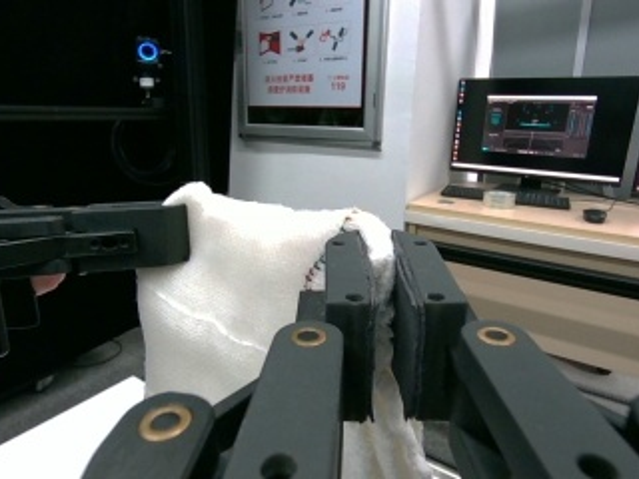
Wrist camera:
Of the two, the surface at column 428, row 94 and the towel at column 244, row 270, the one nearest the camera is the towel at column 244, row 270.
The depth of the surface at column 574, row 262 is 4ft.
The distance of the towel at column 244, row 270 from the surface at column 440, row 224 is about 4ft.
